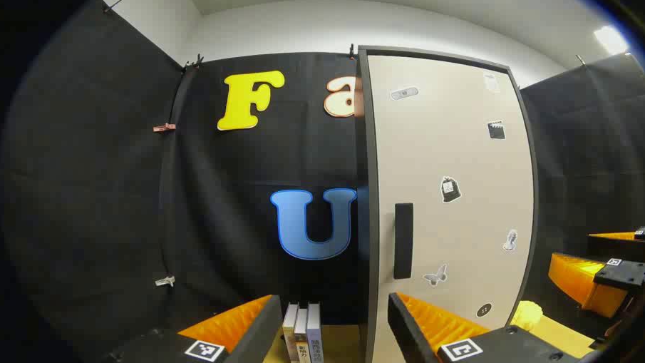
The distance between the lens and point 493,157 is 34.5 cm.
Measured from the camera, point 179,284 is 74.8 cm away.
Point 273,99 is at a depth of 88.4 cm.
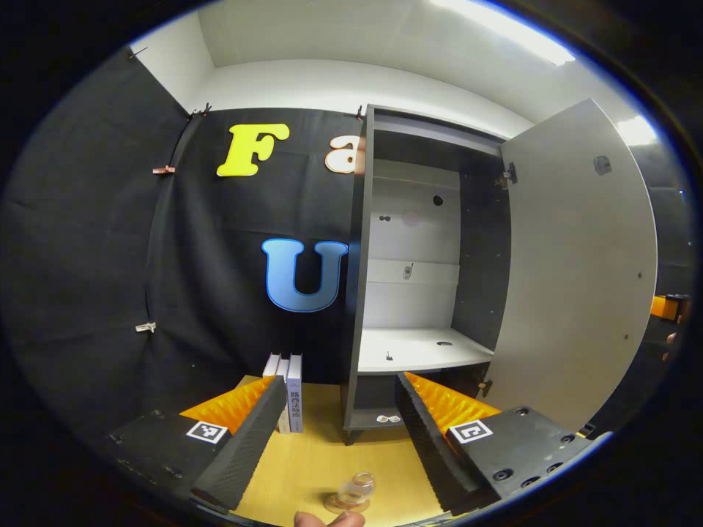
The distance between the lens and point 310,253 is 86.0 cm.
Measured from the camera, point 178,252 is 73.6 cm away.
Point 257,416 is at a depth of 8.7 cm.
